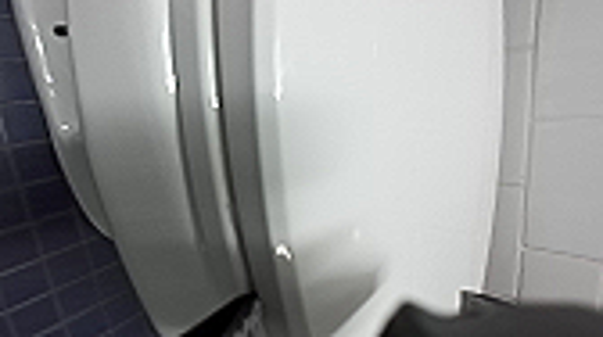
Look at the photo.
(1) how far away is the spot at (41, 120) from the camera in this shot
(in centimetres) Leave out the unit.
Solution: 42.3
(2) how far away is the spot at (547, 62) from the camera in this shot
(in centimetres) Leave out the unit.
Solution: 36.2
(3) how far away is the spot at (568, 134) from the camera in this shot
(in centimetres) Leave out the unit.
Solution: 35.8
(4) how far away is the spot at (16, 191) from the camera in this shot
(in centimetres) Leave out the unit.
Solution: 40.9
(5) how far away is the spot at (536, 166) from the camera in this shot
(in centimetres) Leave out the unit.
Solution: 38.3
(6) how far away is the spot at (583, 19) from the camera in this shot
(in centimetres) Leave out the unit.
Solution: 33.7
